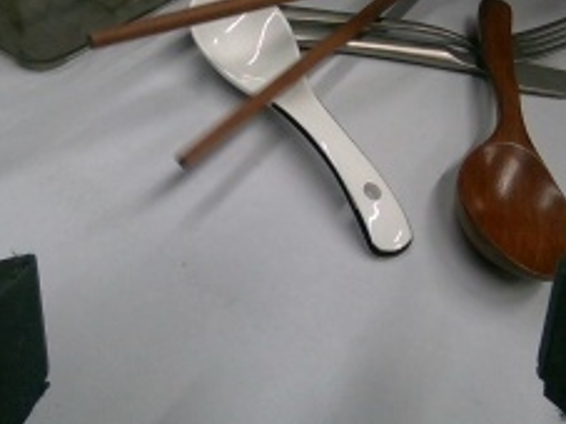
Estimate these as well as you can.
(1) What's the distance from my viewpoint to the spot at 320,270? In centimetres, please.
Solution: 16.7cm
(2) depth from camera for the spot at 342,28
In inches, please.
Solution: 9.4in
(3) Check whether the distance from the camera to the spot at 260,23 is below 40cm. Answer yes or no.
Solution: yes
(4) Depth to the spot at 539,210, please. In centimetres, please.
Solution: 18.1cm
